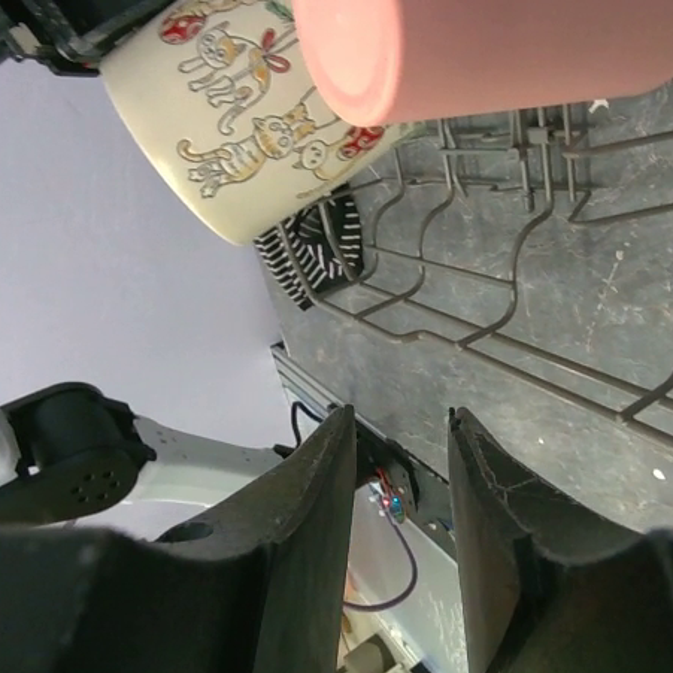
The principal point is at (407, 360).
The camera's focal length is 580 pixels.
Query: What translation, in centimetres, carries the fingertip point onto the salmon-pink tumbler? Express it along the camera axes: x forward, y left, z up.
Result: 0.4, 0.3, 9.6
